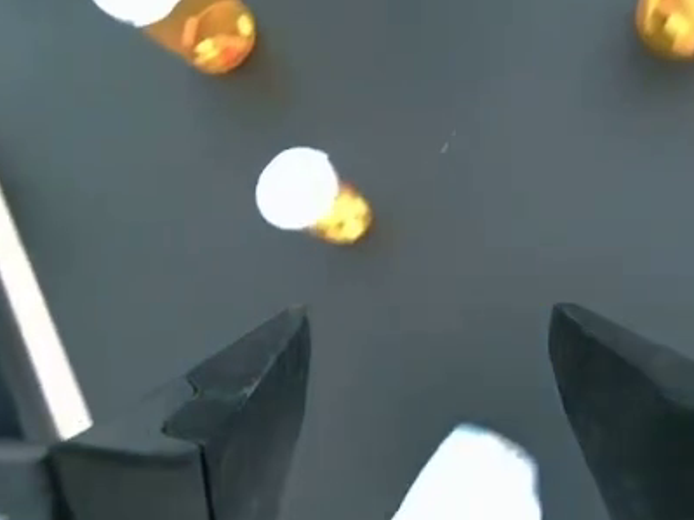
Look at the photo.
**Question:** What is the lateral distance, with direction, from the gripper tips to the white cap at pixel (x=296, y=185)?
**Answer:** left by 0.038 m

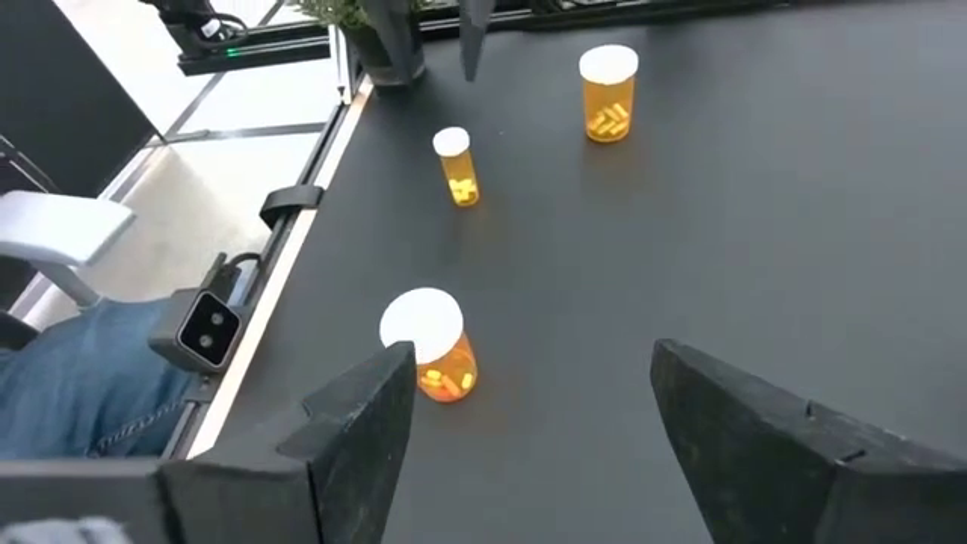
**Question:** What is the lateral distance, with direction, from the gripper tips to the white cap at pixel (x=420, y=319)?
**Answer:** left by 0.046 m

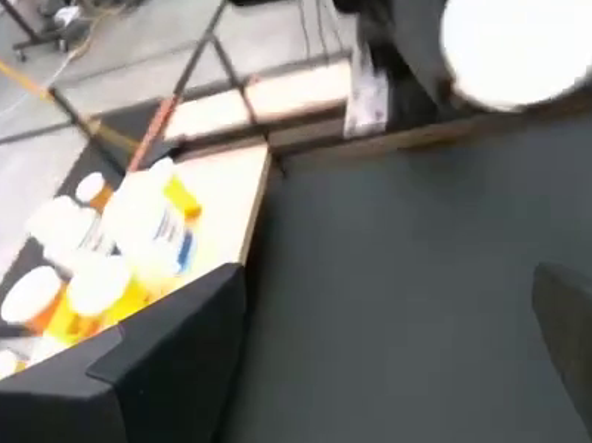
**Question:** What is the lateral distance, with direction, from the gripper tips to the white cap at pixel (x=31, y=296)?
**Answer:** left by 0.265 m

